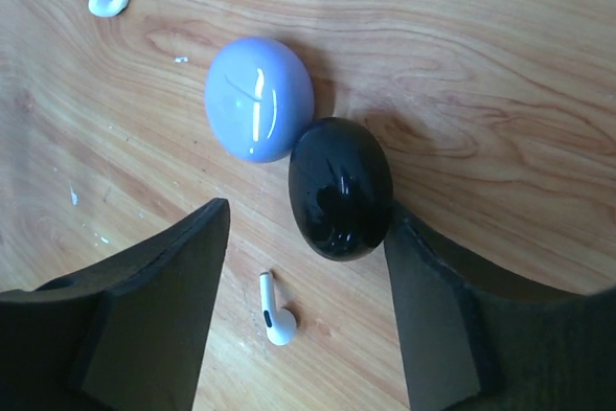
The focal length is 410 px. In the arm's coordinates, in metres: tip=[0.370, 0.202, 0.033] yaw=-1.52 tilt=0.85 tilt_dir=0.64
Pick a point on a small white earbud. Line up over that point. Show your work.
Small white earbud: pixel (104, 5)
Where the gripper would land: (305, 210)
Error right in the picture ≈ -0.136 m
Error up in the picture ≈ 0.086 m
Picture right, in the arm's axes = (cos(yaw), sin(yaw)) = (cos(-1.52), sin(-1.52)) = (0.051, -0.999)
Picture up, in the arm's axes = (-sin(yaw), cos(yaw)) = (0.999, 0.051)
Move = error right × picture right + error up × picture up = -0.136 × (0.051, -0.999) + 0.086 × (0.999, 0.051) = (0.079, 0.140) m
Target = tip + move = (0.370, 0.202) + (0.079, 0.140) = (0.449, 0.342) m
Distance to move = √(0.079² + 0.140²) = 0.161 m
Lined up already (within 0.02 m)? 0.161 ≥ 0.02, so no
